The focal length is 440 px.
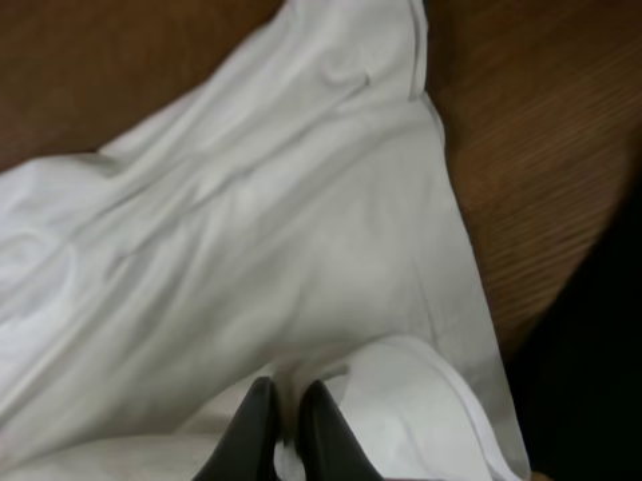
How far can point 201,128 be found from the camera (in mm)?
217

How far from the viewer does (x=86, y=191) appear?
0.756 ft

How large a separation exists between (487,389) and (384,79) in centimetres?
14.4

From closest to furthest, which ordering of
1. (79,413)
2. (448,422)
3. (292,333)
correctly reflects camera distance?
(448,422), (292,333), (79,413)

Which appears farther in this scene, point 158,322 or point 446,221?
point 158,322

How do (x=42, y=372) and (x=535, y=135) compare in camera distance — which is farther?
(x=42, y=372)

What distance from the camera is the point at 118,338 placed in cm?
23.1

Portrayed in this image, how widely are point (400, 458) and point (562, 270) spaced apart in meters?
0.103

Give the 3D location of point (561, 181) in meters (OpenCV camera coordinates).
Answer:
(0.100, -0.025, 0.186)

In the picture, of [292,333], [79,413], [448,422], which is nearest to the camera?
[448,422]

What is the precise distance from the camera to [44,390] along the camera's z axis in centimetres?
24.2

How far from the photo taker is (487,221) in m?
0.192

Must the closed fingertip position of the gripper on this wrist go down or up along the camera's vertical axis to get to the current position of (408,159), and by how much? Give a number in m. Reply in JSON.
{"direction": "up", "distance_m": 0.071}

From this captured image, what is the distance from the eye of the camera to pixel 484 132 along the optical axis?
191 mm

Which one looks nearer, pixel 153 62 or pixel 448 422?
pixel 448 422

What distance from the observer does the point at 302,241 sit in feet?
0.686

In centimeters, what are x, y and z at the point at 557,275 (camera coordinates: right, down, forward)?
(9.9, 1.5, 18.8)

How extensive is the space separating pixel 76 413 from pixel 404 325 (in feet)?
0.626

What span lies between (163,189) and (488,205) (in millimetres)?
158

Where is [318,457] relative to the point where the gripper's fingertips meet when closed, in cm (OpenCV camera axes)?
(0.6, -0.4, -3.5)

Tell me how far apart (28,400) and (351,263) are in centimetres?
20.8

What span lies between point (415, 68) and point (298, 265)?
0.102 m

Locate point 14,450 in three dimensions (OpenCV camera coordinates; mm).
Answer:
(-185, 127, 249)

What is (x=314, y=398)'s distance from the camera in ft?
0.259

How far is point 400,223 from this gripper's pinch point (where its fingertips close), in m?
0.120

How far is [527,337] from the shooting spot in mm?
191

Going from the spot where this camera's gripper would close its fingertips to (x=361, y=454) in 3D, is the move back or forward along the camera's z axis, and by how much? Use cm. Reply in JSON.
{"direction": "back", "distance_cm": 3.3}
